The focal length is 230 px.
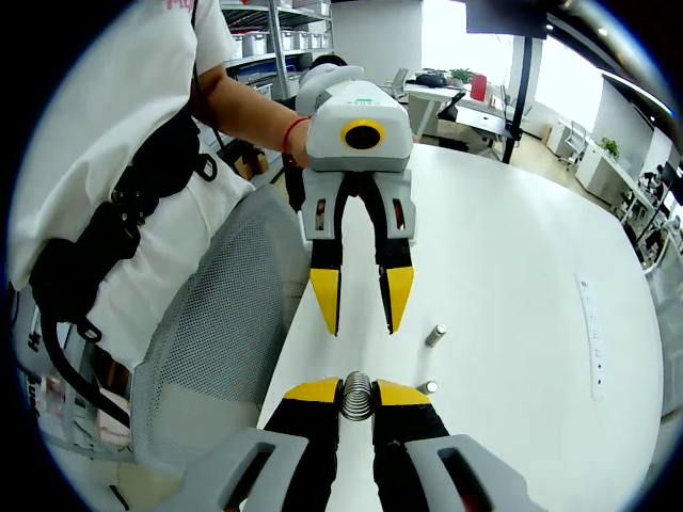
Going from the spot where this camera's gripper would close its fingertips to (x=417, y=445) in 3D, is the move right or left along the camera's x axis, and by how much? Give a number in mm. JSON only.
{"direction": "right", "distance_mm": 17}

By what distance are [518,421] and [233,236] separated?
0.494 m

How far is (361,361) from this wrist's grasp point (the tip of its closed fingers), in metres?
0.176

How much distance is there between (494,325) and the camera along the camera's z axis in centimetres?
29.9

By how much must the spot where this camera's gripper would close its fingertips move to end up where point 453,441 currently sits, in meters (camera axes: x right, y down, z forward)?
(0.028, -0.009, -0.074)

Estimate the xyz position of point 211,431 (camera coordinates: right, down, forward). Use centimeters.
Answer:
(-18.0, 20.6, 19.8)

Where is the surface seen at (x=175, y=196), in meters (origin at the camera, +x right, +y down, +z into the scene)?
(-0.166, -0.072, 0.158)

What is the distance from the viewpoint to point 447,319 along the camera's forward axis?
0.314m

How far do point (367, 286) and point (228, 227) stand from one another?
0.228m

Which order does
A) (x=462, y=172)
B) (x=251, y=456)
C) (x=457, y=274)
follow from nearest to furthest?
1. (x=251, y=456)
2. (x=457, y=274)
3. (x=462, y=172)

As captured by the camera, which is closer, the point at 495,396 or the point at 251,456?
the point at 251,456

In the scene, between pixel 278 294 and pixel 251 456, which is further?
pixel 278 294

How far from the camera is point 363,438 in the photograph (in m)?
0.230

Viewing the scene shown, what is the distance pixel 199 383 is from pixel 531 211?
77.5cm

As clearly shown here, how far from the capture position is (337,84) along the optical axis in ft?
0.385

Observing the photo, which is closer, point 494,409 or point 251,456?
point 251,456

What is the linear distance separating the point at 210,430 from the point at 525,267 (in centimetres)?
59.0

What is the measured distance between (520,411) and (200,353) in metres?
0.454

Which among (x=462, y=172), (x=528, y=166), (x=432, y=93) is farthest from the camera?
(x=528, y=166)

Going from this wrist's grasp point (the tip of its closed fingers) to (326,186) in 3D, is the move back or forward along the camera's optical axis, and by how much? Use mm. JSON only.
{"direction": "forward", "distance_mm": 42}

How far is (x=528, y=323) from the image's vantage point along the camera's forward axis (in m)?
0.291

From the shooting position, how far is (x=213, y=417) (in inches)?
8.31

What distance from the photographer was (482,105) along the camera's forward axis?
128.6cm

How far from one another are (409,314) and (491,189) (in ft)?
1.449

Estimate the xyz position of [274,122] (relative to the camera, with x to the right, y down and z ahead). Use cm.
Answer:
(-9.2, -18.2, 21.8)

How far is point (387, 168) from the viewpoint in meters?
0.161

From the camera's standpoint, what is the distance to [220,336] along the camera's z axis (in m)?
0.260
